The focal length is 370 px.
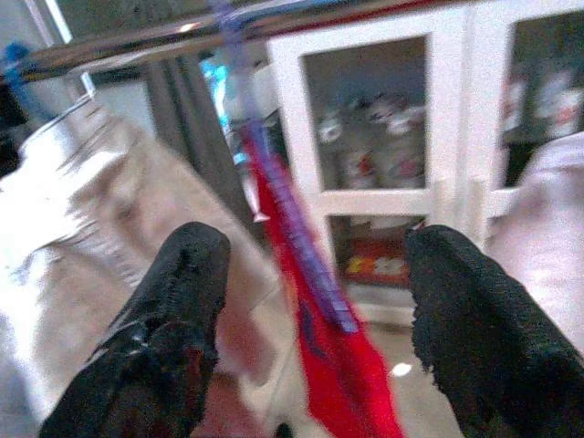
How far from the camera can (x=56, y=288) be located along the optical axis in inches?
10.05

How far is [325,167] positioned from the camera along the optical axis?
0.864 m

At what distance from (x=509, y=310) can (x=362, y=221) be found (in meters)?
0.959

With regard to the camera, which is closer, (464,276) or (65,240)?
(464,276)

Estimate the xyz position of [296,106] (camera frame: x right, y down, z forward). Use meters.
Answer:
(0.008, -0.228, 0.782)

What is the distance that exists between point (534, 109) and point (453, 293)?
759mm

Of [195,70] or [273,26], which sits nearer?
[273,26]

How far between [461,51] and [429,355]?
0.679 meters

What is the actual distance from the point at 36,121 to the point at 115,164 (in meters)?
0.068

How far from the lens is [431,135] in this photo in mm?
736

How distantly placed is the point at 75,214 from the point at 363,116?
664mm

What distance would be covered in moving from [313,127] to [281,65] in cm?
14.5

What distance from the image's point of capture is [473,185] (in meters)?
0.762

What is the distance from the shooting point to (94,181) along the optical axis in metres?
0.308

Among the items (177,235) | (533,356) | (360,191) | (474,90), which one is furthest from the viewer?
(360,191)

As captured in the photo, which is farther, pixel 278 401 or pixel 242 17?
pixel 278 401

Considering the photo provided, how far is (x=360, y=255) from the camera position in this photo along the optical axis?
1114 mm

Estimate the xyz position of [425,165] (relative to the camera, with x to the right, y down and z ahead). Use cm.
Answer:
(29.5, -10.6, 81.3)

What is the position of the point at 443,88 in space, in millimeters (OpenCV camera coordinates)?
(279, -231, 675)

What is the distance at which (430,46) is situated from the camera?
0.640m

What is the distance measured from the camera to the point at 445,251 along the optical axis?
0.084 m

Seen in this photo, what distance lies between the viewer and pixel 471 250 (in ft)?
0.266

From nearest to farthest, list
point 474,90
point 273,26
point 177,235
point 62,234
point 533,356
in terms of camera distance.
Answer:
point 533,356, point 177,235, point 273,26, point 62,234, point 474,90
